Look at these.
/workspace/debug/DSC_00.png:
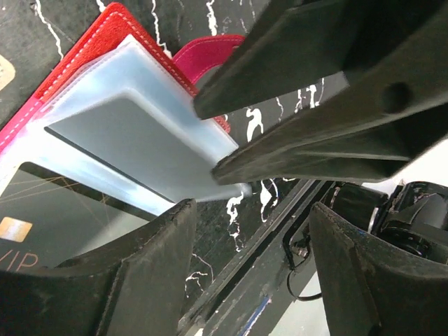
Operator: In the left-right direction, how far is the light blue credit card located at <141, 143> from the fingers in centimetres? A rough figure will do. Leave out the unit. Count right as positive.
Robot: -5
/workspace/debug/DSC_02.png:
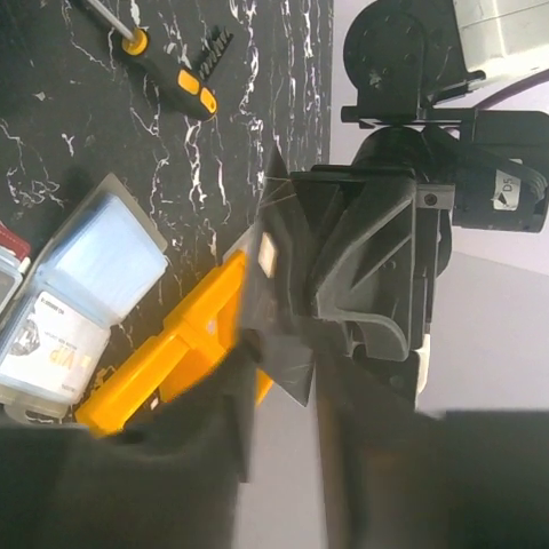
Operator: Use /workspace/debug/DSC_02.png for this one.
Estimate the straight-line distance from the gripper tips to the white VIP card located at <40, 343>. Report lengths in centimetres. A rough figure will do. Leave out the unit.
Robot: 22
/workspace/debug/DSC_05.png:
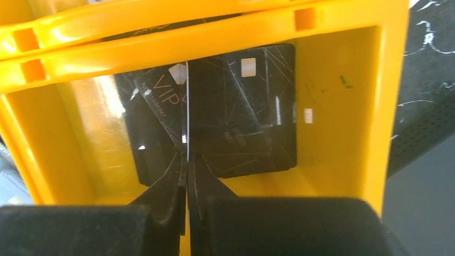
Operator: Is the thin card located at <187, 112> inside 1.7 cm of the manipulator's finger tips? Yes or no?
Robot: No.
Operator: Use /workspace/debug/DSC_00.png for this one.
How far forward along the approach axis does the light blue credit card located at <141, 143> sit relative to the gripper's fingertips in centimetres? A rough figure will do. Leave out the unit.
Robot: 2
